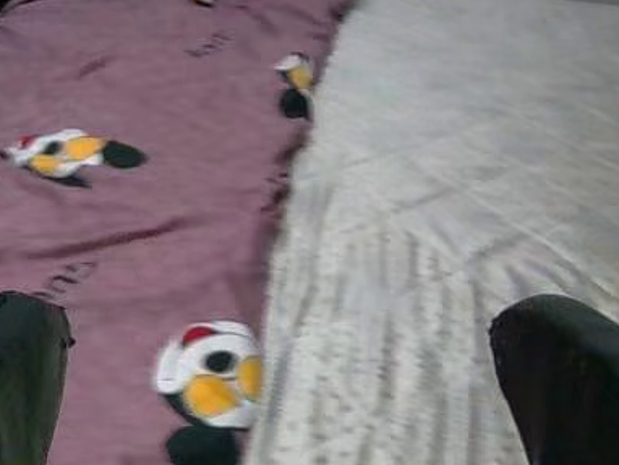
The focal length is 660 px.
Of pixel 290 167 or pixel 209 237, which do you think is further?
pixel 290 167

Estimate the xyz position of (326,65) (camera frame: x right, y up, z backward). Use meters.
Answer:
(0.021, 0.229, -0.940)

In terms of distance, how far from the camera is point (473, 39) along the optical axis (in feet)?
3.466

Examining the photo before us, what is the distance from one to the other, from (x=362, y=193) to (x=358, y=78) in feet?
0.873

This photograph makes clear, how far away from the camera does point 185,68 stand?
0.834 meters

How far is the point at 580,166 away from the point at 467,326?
326mm

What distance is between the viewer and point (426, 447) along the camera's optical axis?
1.548 ft

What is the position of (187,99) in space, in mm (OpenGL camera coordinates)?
(-144, 155, -776)

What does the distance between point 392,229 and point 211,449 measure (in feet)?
1.045

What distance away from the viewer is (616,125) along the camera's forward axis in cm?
88.5

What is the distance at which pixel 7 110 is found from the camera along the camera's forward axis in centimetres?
73.3

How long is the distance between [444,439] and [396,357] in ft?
0.261

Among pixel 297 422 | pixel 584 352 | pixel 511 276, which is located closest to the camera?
pixel 584 352

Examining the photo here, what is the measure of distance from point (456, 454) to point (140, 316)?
254mm

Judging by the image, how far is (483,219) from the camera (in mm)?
697

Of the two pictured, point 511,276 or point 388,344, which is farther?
point 511,276

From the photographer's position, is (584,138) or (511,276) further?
(584,138)

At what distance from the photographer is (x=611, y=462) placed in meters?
0.076

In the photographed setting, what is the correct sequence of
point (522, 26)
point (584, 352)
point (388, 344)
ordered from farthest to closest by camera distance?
1. point (522, 26)
2. point (388, 344)
3. point (584, 352)

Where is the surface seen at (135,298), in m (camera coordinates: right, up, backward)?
(-0.140, -0.053, -0.517)

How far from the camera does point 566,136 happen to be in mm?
849

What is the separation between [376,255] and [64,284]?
28.6 cm

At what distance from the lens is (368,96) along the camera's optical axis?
884 millimetres
